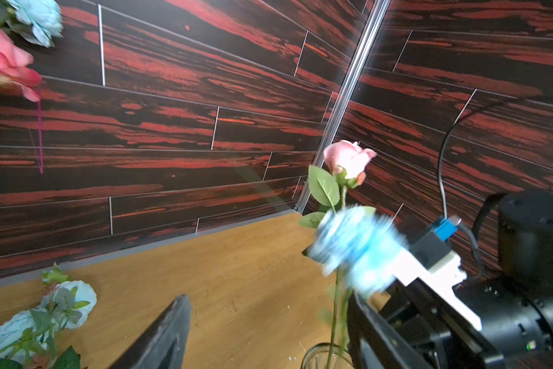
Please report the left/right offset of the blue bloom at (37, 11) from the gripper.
left by 10.6 in

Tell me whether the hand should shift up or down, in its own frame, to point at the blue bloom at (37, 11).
up

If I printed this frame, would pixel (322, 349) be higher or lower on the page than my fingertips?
lower

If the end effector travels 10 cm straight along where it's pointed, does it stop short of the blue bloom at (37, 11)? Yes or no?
yes

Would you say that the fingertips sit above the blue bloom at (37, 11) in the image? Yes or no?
no

